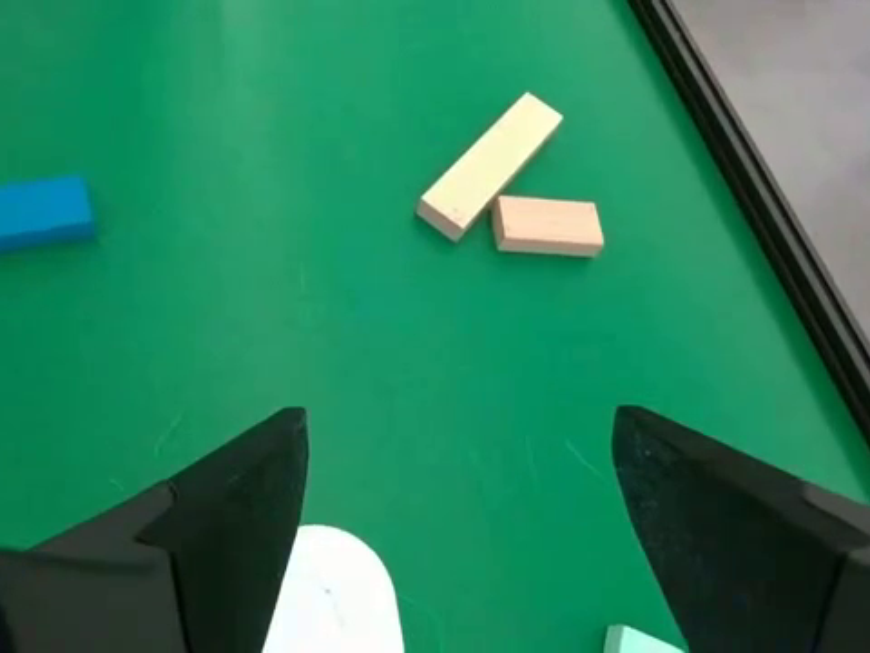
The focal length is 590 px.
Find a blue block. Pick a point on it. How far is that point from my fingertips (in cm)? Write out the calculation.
Where the fingertips would meet: at (458, 430), depth ≈ 10.9 cm
Blue block: at (20, 211), depth ≈ 26.8 cm
Forward = object depth - fingertip depth = 26.8 - 10.9 = 15.9 cm
Right of the fingertips ≈ -18.6 cm
Down from the fingertips ≈ -7.3 cm
Total distance = √(forward² + right² + down²) = √(15.9² + (-18.6)² + (-7.3)²) = 25.5 cm
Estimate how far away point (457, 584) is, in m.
0.250
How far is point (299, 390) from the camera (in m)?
0.273
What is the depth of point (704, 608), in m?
0.078
